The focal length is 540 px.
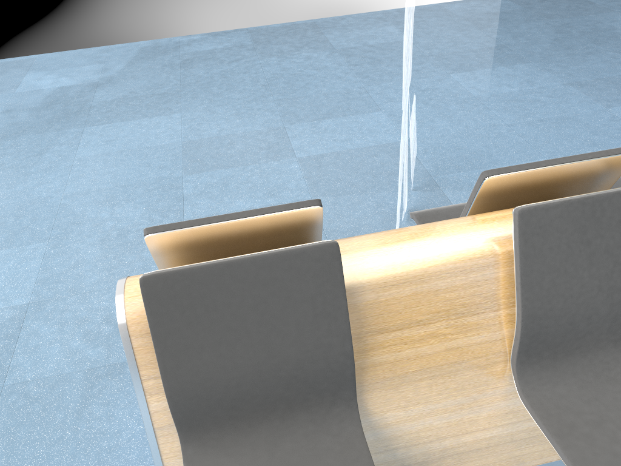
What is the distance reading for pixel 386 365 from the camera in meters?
1.52

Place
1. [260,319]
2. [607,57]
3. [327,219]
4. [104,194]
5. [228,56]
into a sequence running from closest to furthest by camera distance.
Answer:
[260,319], [327,219], [104,194], [607,57], [228,56]

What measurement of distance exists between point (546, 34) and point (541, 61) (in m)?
0.74

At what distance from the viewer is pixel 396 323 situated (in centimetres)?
149

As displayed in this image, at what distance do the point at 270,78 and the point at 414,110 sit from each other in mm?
2230

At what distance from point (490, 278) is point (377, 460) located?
2.09ft

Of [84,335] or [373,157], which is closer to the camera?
[84,335]

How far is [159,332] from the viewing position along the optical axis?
131 centimetres

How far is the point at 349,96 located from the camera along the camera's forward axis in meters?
4.25

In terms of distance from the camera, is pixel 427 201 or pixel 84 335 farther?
pixel 427 201

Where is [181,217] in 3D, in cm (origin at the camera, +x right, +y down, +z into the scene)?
(-73, -9, 305)

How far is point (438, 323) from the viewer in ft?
4.95

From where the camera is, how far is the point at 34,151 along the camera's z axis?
3846mm

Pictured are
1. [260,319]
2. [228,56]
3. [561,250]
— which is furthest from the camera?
[228,56]

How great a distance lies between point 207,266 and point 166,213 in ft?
6.26

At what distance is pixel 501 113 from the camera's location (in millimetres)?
3832

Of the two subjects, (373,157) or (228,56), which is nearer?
(373,157)

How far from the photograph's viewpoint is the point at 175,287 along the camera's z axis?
129 cm

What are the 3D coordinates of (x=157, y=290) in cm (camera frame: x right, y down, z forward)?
(-36, 14, 129)

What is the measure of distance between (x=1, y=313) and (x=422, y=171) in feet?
7.82

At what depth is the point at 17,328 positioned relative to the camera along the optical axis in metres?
2.43

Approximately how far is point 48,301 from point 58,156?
1559 millimetres

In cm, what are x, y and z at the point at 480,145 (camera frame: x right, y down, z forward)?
(110, -57, 348)
